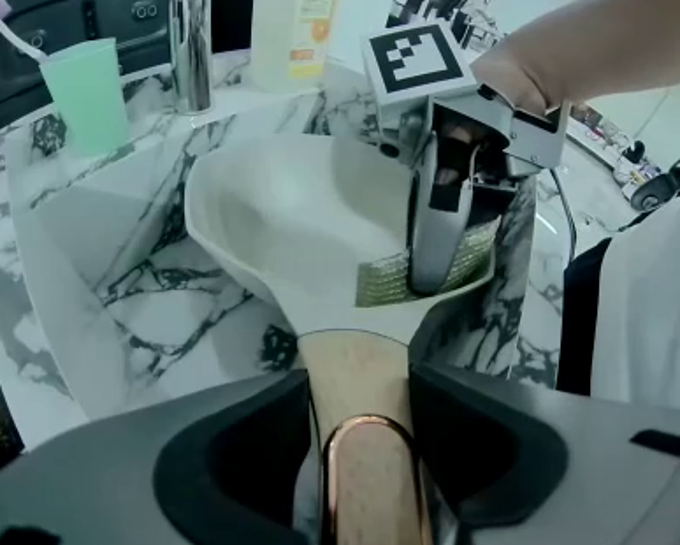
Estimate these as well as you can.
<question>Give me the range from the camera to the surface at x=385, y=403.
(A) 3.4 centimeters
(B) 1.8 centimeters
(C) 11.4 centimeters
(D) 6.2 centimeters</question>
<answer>(C)</answer>
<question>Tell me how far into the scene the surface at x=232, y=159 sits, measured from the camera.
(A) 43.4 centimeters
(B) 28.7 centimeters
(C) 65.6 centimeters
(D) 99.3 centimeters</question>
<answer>(B)</answer>
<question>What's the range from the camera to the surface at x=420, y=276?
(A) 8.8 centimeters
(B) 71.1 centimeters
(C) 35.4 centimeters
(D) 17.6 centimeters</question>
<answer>(D)</answer>
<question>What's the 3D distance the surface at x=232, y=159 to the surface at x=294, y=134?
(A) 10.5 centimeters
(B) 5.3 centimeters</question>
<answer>(A)</answer>
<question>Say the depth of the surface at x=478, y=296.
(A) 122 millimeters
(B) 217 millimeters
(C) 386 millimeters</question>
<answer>(B)</answer>
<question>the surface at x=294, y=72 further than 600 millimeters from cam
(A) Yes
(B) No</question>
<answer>(B)</answer>
